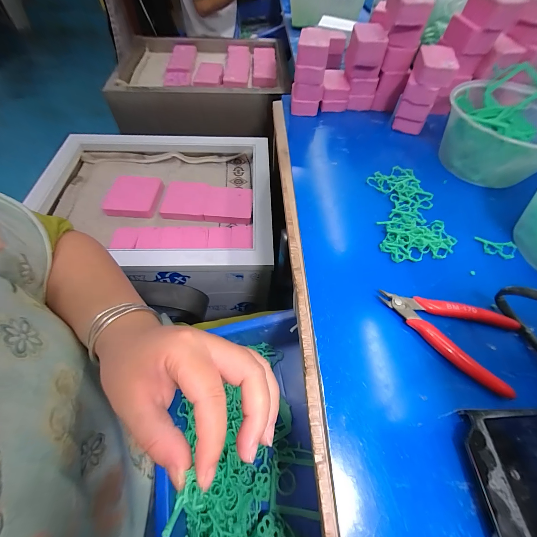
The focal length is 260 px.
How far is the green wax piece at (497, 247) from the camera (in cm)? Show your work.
Edge pixels: (474, 240), (515, 245)
Real size ≈ 4.7 cm
Apparent size = √((515 - 474)² + (245 - 240)²) = 41 px
Depth = focal length × real size / apparent size = 260 × 4.7 / 41 = 29.8 cm
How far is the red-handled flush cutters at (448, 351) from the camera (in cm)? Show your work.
Edge pixels: (379, 290), (514, 397)
Real size ≈ 16.1 cm
Apparent size = √((514 - 379)² + (397 - 290)²) = 172 px
Depth = focal length × real size / apparent size = 260 × 16.1 / 172 = 24.3 cm
